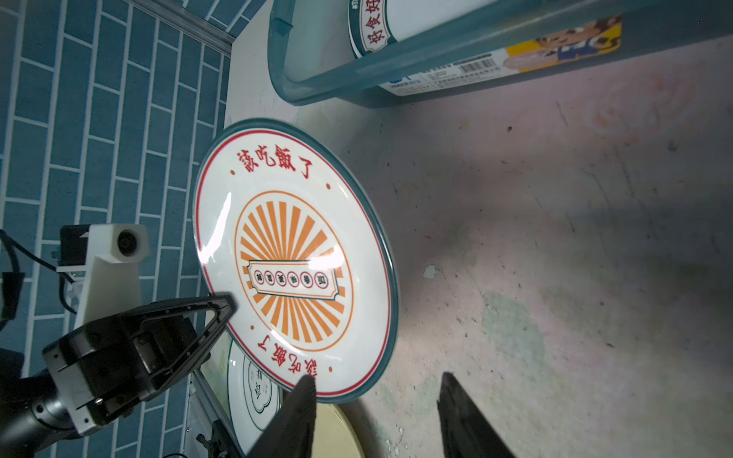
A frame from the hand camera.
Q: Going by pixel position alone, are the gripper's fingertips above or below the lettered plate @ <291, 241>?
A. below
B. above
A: A. below
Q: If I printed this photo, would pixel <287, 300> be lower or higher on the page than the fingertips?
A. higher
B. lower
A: A. higher
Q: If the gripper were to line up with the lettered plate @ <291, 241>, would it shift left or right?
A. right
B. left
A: B. left
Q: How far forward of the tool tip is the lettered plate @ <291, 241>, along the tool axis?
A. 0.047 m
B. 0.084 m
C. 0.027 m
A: B. 0.084 m
